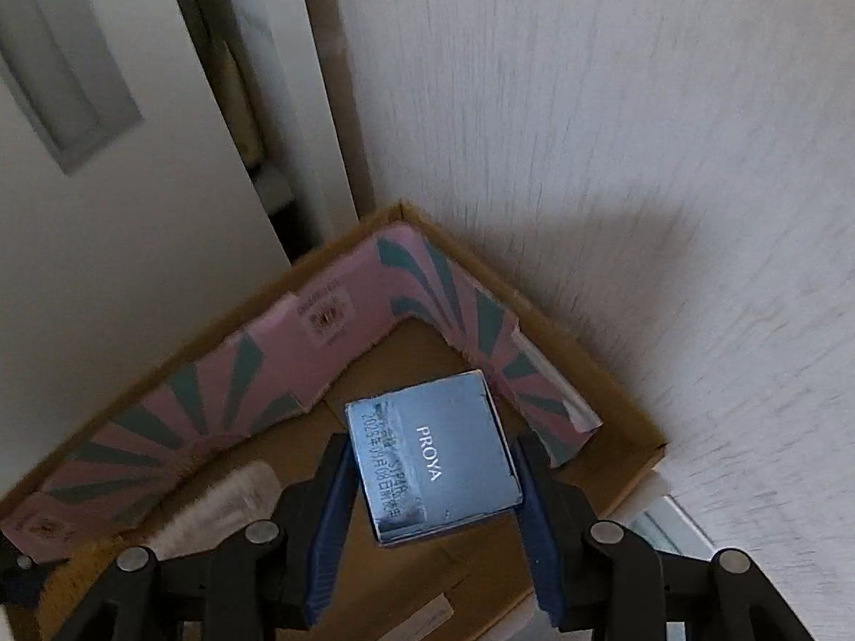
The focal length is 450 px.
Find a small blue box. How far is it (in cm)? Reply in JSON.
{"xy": [435, 466], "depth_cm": 10.0}
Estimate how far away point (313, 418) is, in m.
0.252
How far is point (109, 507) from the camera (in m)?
0.199
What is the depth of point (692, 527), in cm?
17.9
